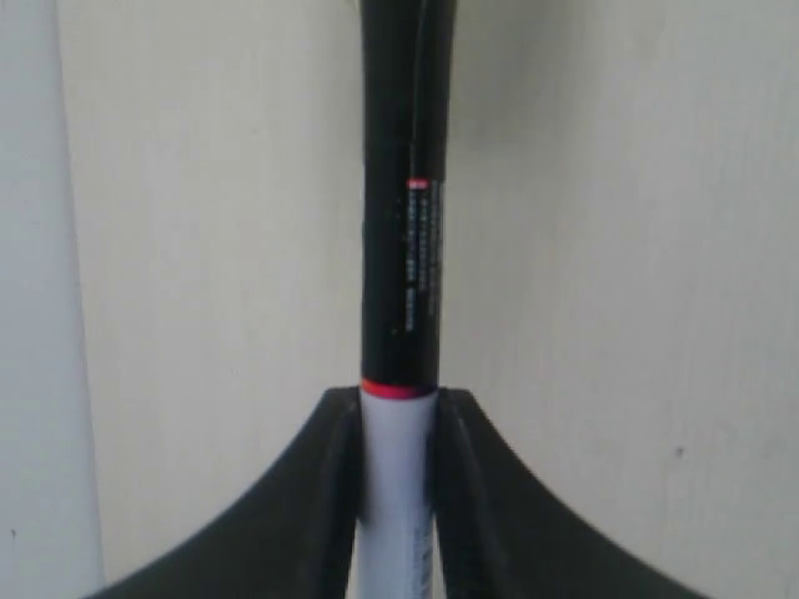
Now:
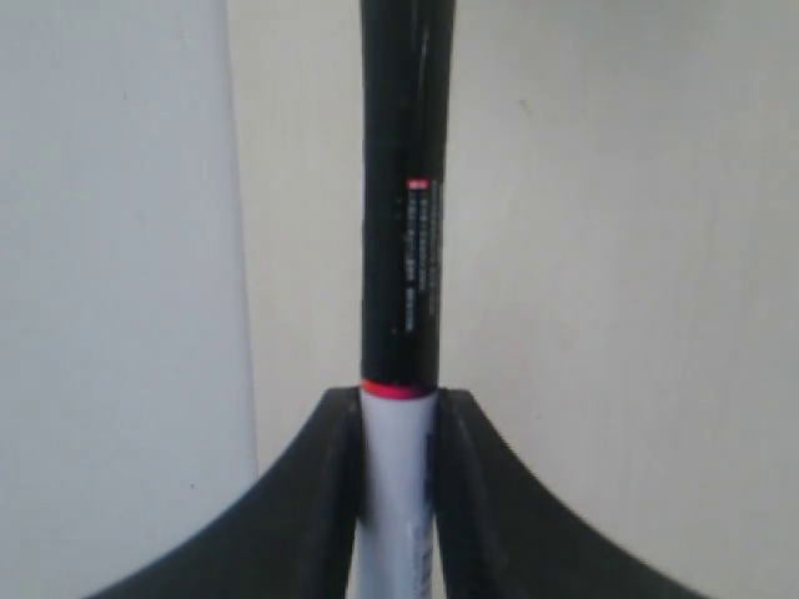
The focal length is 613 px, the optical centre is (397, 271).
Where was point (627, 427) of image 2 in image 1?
[480, 310]
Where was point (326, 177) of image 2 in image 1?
[165, 135]
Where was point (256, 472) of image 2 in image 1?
[103, 516]
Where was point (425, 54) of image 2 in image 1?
moved
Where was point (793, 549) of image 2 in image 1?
[647, 386]
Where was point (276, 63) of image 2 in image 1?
[108, 26]
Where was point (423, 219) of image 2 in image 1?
moved
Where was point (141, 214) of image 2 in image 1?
out of view
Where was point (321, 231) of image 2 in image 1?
[163, 196]
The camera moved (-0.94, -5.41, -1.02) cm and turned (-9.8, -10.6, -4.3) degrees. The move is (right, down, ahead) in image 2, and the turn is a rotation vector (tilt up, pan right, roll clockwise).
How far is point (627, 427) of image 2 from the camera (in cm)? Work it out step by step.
Same point in image 1: (480, 310)
Lens distortion: small
Corrected for the turn = (480, 310) rotated by (9.8, 10.6, 4.3) degrees = (601, 215)
Parallax in y = 215 - 427 = -212 px
Pixels from centre = 215 - 271 = -56 px
Depth = (focal length × move down - pixels from centre × move ahead) / parallax = (613 × (-5.41) - (-56) × (-1.02)) / (-212) = (-3316.33 - 57.12) / (-212) = -3373.45 / (-212) = 15.9 cm
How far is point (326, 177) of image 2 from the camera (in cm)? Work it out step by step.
Same point in image 1: (165, 135)
Lens distortion: small
Corrected for the turn = (165, 135) rotated by (9.8, 10.6, 4.3) degrees = (293, 16)
Parallax in y = 16 - 177 = -161 px
Pixels from centre = 16 - 271 = -255 px
Depth = (focal length × move down - pixels from centre × move ahead) / parallax = (613 × (-5.41) - (-255) × (-1.02)) / (-161) = (-3316.33 - 260.1) / (-161) = -3576.43 / (-161) = 22.2 cm
